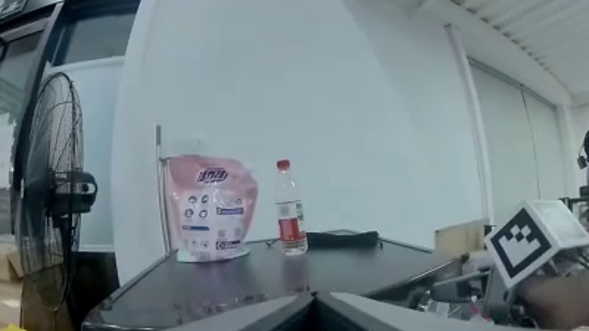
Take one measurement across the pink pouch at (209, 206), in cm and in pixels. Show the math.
Real size ≈ 22.0 cm
Opposite edges: (168, 209), (257, 203)
Size in pixels = √((257 - 168)² + (209 - 203)²) = 89 px
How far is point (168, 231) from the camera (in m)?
0.812
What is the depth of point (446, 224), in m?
1.320
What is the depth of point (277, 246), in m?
0.602
